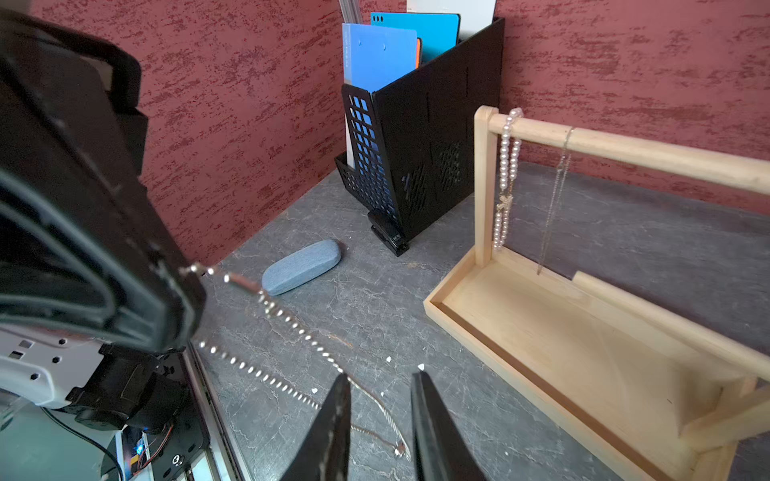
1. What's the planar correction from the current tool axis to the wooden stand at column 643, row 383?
29.7 centimetres to the right and 18.9 centimetres down
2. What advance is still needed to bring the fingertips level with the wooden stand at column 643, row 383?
14.4 centimetres
